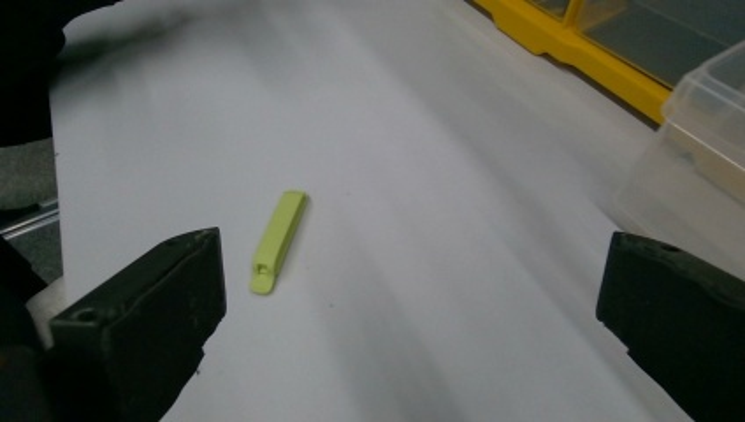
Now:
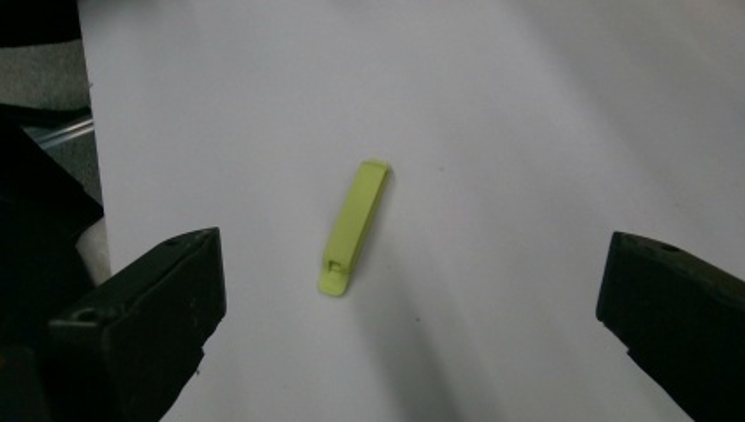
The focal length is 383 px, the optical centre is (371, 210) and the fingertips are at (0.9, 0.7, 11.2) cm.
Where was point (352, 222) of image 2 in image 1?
[275, 234]
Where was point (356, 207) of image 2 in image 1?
[279, 222]
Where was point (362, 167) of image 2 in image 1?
[284, 196]
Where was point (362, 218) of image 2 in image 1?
[284, 231]
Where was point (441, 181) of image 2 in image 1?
[350, 203]
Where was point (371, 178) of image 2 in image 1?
[291, 201]
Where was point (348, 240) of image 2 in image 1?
[272, 248]
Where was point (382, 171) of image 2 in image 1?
[299, 196]
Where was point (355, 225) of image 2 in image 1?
[278, 236]
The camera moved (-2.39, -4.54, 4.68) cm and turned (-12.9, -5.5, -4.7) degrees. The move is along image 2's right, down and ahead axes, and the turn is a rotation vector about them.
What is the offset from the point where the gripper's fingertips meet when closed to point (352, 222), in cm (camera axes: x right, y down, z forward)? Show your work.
Match in image 1: (275, 234)
Lens distortion: small
Without the rotation = (275, 234) rotated by (12.9, 5.5, 4.7) degrees = (314, 141)
Parallax in y = 141 - 222 = -81 px
Pixels from centre = 141 - 210 = -69 px
Depth = (focal length × move down - pixels from centre × move ahead) / parallax = (383 × (-4.54) - (-69) × 4.68) / (-81) = (-1738.82 - (-322.92)) / (-81) = -1415.9 / (-81) = 17.5 cm
Right of the camera = (x - centre x) × depth / focal length = (352 - 371) × 17.5 / 383 = -0.9 cm
Down from the camera = (y - centre y) × depth / focal length = (222 - 210) × 17.5 / 383 = 0.5 cm
Offset = (right, down, depth) - fingertips = (-0.9, 0.5, 17.5) - (0.9, 0.7, 11.2) = (-1.8, -0.2, 6.3) cm
If I closed now, would that point be between the fingertips? no
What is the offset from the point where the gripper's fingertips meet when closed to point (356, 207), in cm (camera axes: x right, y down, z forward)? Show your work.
Match in image 1: (279, 222)
Lens distortion: small
Without the rotation = (279, 222) rotated by (12.9, 5.5, 4.7) degrees = (319, 129)
Parallax in y = 129 - 207 = -78 px
Pixels from centre = 129 - 210 = -81 px
Depth = (focal length × move down - pixels from centre × move ahead) / parallax = (383 × (-4.54) - (-81) × 4.68) / (-78) = (-1738.82 - (-379.08)) / (-78) = -1359.74 / (-78) = 17.4 cm
Right of the camera = (x - centre x) × depth / focal length = (356 - 371) × 17.4 / 383 = -0.7 cm
Down from the camera = (y - centre y) × depth / focal length = (207 - 210) × 17.4 / 383 = -0.1 cm
Offset = (right, down, depth) - fingertips = (-0.7, -0.1, 17.4) - (0.9, 0.7, 11.2) = (-1.6, -0.8, 6.2) cm
If I closed now, would that point be between the fingertips? no
